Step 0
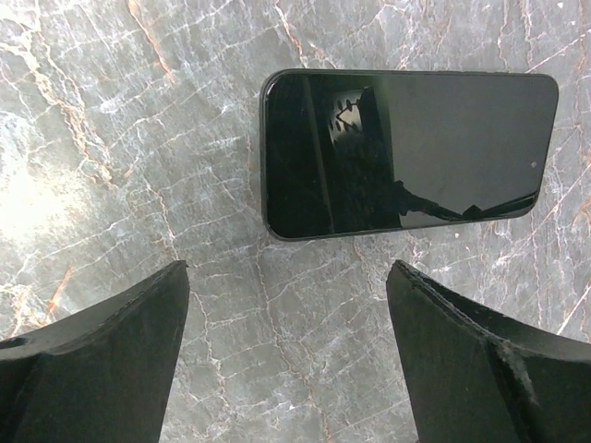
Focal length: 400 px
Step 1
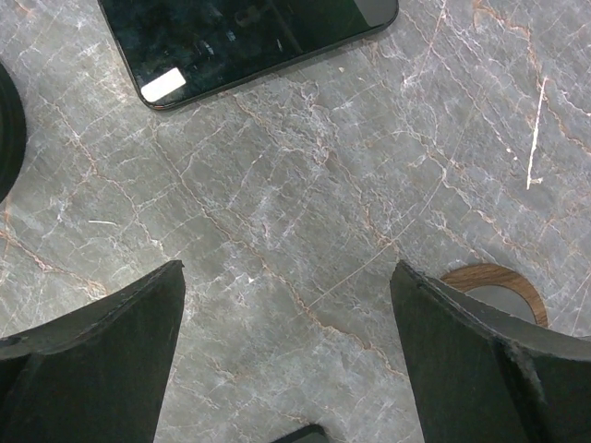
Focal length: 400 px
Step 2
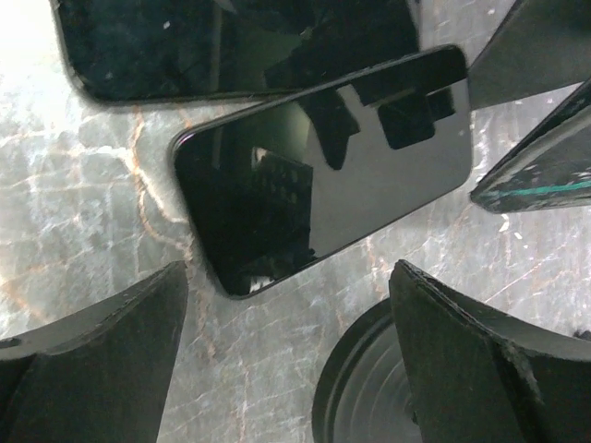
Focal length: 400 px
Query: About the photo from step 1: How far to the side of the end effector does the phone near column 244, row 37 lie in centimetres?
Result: left 2.3 cm
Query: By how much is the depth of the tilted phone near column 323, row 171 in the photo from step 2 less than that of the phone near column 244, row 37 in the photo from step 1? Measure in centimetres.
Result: 4.2 cm
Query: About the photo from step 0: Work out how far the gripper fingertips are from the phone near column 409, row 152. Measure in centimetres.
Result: around 8.1 cm
